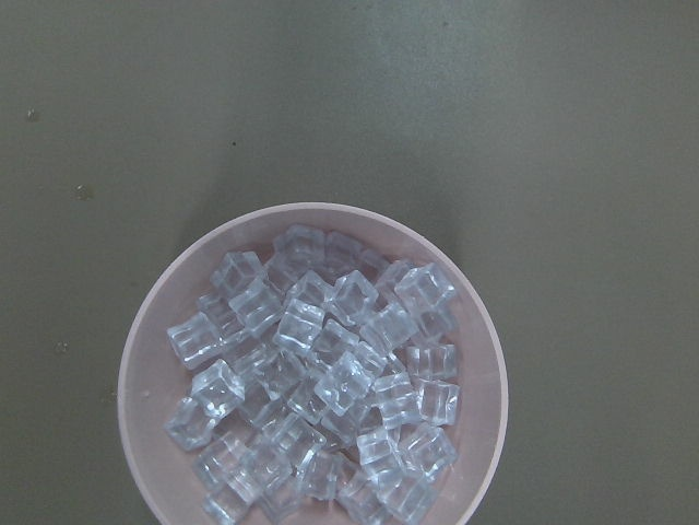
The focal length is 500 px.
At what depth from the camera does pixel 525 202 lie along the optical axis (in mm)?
354

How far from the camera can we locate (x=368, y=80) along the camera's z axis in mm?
359

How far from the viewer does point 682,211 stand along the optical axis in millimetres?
351

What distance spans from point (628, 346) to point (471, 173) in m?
0.161

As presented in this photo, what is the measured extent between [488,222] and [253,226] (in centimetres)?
17.0

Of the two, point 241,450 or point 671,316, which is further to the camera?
point 671,316

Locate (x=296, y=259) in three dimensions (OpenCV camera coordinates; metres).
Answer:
(-0.032, -0.001, 0.299)

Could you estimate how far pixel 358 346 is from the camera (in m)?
0.292

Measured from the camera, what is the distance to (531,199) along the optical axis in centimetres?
35.4

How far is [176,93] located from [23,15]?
0.128 m

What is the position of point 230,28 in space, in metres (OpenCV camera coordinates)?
(-0.086, -0.166, 0.362)

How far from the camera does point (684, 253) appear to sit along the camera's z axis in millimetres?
350

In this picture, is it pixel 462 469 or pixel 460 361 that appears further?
pixel 460 361

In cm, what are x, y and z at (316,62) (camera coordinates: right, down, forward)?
(-2.5, -14.1, 36.0)

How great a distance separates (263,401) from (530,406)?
18.3cm

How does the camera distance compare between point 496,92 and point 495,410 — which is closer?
point 495,410

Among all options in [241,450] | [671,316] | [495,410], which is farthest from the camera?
[671,316]

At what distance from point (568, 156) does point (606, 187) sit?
34mm

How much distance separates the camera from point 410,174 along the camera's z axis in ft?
1.168

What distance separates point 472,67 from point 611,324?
0.204m

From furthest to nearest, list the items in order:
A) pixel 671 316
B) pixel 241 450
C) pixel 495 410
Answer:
1. pixel 671 316
2. pixel 241 450
3. pixel 495 410

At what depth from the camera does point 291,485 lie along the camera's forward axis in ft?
0.970

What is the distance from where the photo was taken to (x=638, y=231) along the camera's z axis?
0.351 meters
